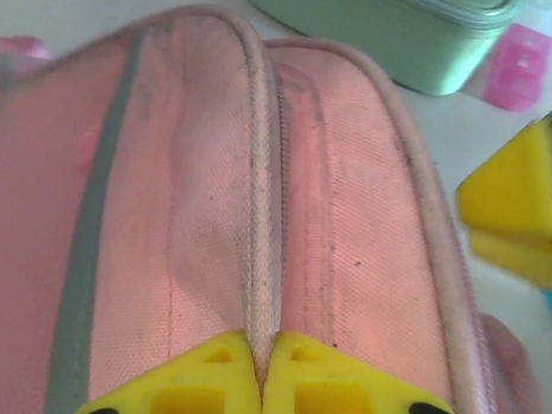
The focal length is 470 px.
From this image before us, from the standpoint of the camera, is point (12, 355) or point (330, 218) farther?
point (12, 355)

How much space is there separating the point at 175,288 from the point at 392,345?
0.05 meters

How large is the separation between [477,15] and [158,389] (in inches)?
13.45

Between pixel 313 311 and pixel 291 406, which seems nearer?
pixel 291 406

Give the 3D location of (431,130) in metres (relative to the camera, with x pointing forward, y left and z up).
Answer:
(0.387, -0.128, 0.064)

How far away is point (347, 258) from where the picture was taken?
0.10 m

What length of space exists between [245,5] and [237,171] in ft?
1.18

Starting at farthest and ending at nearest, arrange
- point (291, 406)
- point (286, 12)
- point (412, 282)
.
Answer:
1. point (286, 12)
2. point (412, 282)
3. point (291, 406)

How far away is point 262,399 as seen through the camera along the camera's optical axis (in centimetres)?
6.8

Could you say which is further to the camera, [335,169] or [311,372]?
[335,169]

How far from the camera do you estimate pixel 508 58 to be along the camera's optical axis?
0.41 m

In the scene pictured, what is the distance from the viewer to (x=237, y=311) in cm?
9.4

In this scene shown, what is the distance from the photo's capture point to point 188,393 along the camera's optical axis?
0.237ft

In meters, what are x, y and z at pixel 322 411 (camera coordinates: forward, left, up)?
(0.075, -0.007, -0.032)

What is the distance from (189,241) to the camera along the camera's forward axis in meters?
0.11

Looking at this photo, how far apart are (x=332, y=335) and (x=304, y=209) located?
28 millimetres

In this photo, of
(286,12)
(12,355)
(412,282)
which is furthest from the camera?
(286,12)

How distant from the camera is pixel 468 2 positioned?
32.4 centimetres

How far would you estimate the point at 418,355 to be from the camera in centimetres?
9.1

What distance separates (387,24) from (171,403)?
0.35 metres

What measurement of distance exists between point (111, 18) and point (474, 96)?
326mm

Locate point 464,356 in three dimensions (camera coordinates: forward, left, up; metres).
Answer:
(0.088, -0.035, -0.028)

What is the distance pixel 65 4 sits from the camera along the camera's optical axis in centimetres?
39.3
